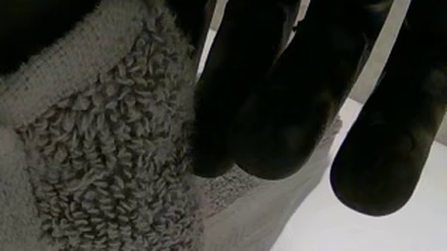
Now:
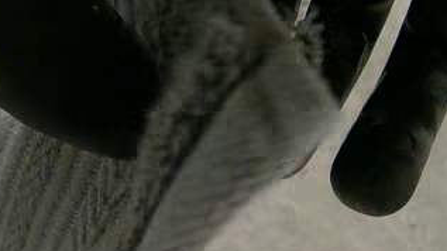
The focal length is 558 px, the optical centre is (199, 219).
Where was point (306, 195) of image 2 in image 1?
out of view
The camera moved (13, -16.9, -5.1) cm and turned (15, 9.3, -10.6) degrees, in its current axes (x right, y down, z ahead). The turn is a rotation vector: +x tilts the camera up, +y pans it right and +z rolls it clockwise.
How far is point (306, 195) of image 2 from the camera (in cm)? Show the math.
Match in image 1: out of view, so can't triangulate
Estimated depth ≈ 68.3 cm
